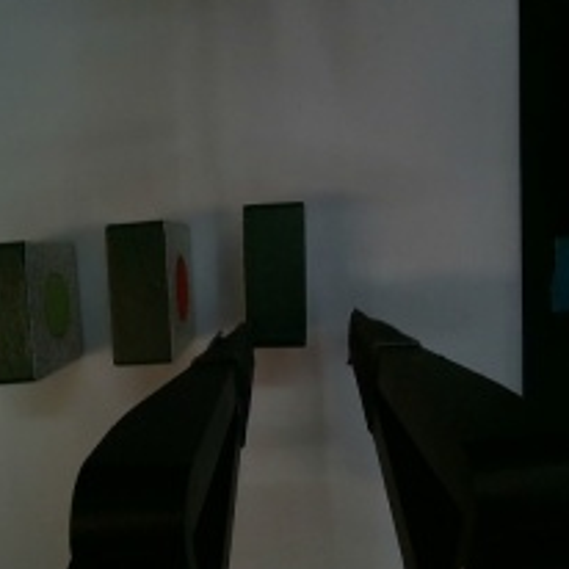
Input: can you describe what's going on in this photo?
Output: a dark gripper with two fingers reaches over a pale surface in dim light. a few dark, greenish rectangular blocks stand in a row, and a couple of them have coloured oval marks on their sides. there's a black area along the right edge.
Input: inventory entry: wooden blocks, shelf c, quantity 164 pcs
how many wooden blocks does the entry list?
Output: 164 pcs
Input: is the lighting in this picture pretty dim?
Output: yes, it's quite dark
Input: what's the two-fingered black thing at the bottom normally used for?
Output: it's a gripper, used for grabbing and holding objects.
Input: Taking depth into account, what's the distance between the point at <205, 78> and the point at <78, 167>? A rough figure will do.
Output: 6 cm
